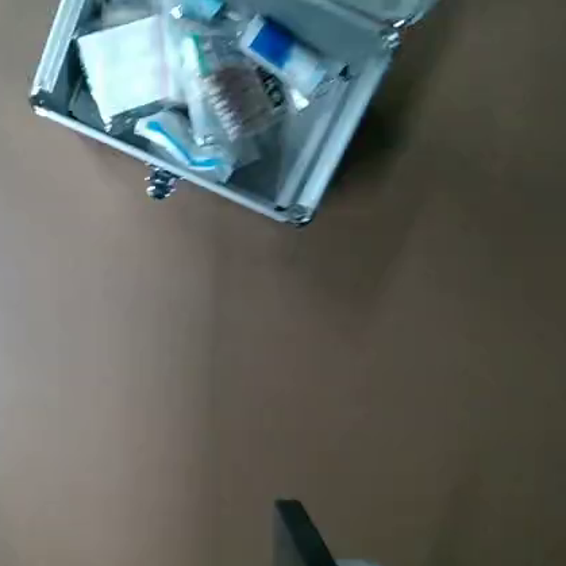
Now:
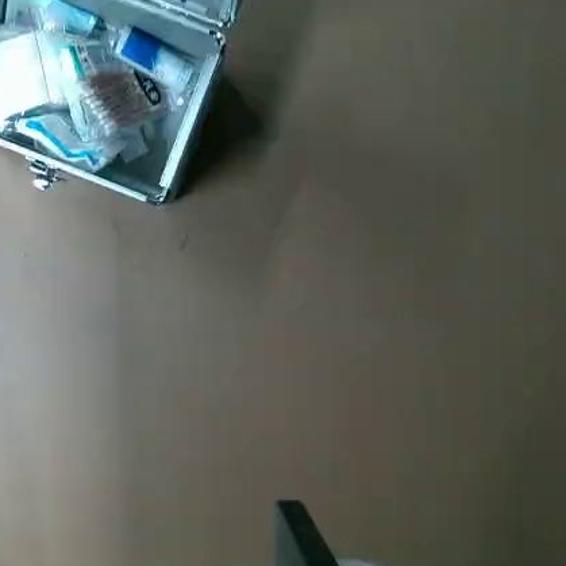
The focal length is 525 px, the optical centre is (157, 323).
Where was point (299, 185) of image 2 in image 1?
[426, 204]
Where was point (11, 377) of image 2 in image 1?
[84, 400]
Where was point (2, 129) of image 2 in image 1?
[109, 127]
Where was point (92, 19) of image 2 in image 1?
[216, 5]
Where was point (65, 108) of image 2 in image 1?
[181, 106]
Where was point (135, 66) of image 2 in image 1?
[262, 62]
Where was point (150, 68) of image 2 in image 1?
[279, 65]
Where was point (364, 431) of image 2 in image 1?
[469, 469]
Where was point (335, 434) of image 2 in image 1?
[438, 471]
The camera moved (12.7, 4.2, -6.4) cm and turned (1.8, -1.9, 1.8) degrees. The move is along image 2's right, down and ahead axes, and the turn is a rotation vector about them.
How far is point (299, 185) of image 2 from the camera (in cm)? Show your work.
In image 1: (426, 204)
Lens distortion: small
With the camera's turn undone = (426, 204) rotated by (-1.8, 1.9, -1.8) degrees = (443, 211)
Disparity in x = 443 − 299 = 144 px
Pixels from centre = 443 − 157 = 286 px
Depth = (focal length × move right − pixels from centre × move ahead) / disparity = (525 × 12.7 − 286 × (-6.4)) / 144 = (6667.5 − (-1830.4)) / 144 = 8497.9 / 144 = 59.0 cm
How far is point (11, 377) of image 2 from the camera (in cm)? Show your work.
In image 1: (84, 400)
Lens distortion: small
With the camera's turn undone = (84, 400) rotated by (-1.8, 1.9, -1.8) degrees = (104, 419)
Disparity in x = 104 − 11 = 93 px
Pixels from centre = 104 − 157 = -53 px
Depth = (focal length × move right − pixels from centre × move ahead) / disparity = (525 × 12.7 − (-53) × (-6.4)) / 93 = (6667.5 − 339.2) / 93 = 6328.3 / 93 = 68.0 cm
